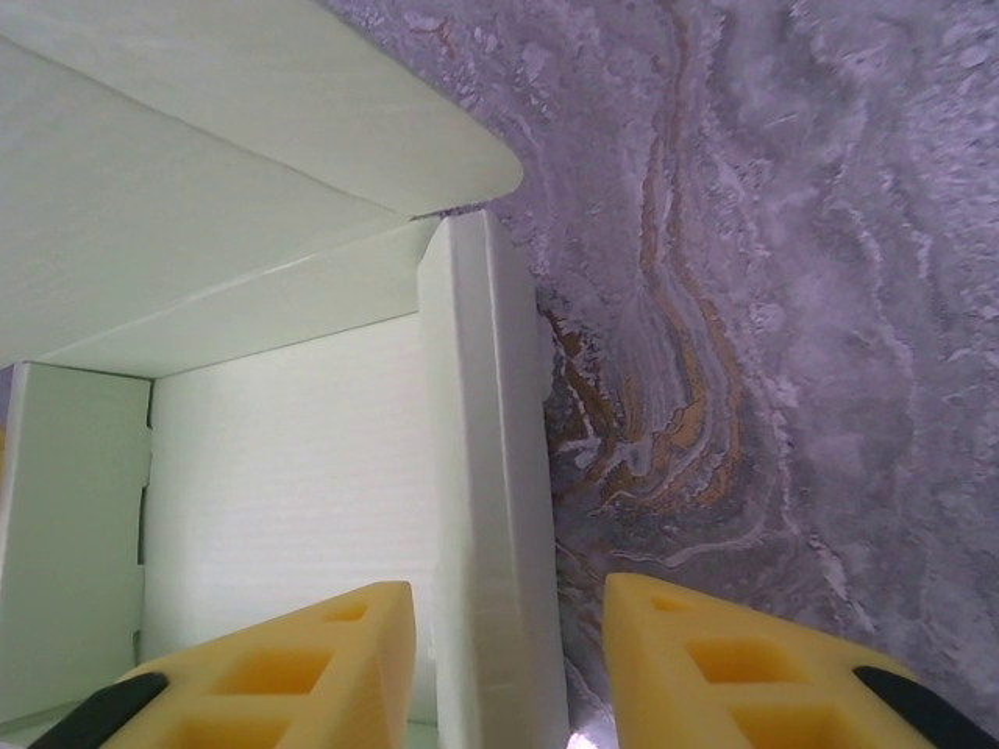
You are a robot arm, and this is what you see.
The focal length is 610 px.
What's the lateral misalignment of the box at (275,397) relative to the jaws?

Left: 2.4 inches.

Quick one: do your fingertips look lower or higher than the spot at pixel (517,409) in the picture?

Lower.

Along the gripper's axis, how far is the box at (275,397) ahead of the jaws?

3.0 inches.

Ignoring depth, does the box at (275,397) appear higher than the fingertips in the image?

Yes.

